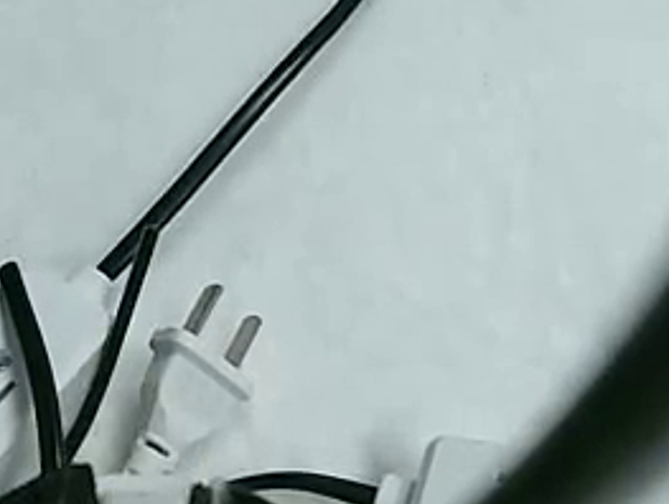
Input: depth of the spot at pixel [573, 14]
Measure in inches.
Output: about 12.1 inches
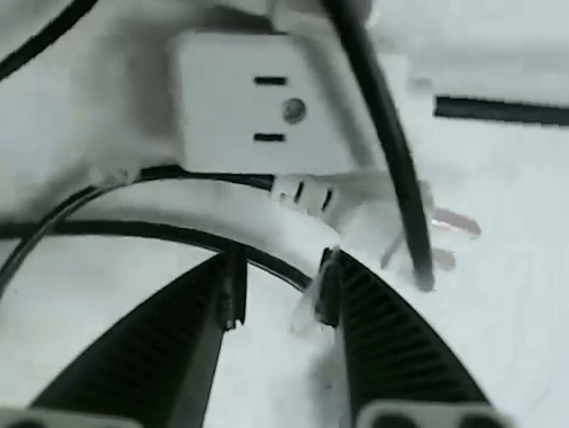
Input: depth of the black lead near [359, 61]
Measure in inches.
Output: about 4.0 inches
